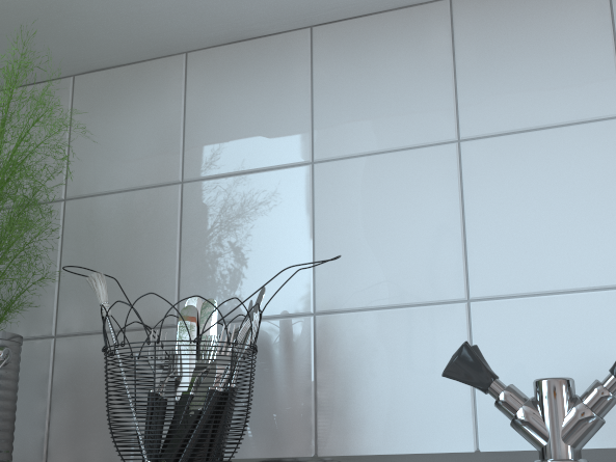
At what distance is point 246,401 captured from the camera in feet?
3.42

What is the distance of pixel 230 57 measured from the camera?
1.22 meters

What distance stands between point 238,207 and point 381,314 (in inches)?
9.4

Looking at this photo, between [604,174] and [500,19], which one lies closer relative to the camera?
[604,174]

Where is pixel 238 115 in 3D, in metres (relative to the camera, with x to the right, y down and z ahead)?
(-0.09, -0.15, 1.19)

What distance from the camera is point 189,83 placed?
124 cm

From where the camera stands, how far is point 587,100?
100cm

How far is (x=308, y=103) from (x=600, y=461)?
542mm

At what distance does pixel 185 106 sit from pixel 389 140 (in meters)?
0.30

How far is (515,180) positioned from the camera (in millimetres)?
1017

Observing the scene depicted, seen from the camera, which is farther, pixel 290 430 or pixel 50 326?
pixel 50 326

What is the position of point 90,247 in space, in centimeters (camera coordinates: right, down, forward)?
(-29, 2, 125)

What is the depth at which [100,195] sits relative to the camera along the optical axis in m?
1.26

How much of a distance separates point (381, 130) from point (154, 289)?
14.0 inches

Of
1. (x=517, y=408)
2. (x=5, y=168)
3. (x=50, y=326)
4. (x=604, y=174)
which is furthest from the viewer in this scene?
(x=50, y=326)

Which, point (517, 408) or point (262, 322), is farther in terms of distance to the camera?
point (262, 322)

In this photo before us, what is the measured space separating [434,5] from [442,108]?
0.14 meters

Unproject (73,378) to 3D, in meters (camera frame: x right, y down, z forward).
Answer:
(-0.30, 0.19, 1.21)

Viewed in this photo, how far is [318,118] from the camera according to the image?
1.14 m

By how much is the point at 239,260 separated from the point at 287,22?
1.01 feet

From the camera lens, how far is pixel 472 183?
1039 mm

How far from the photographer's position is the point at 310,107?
115cm

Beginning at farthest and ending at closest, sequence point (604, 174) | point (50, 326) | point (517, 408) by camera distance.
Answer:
point (50, 326), point (604, 174), point (517, 408)
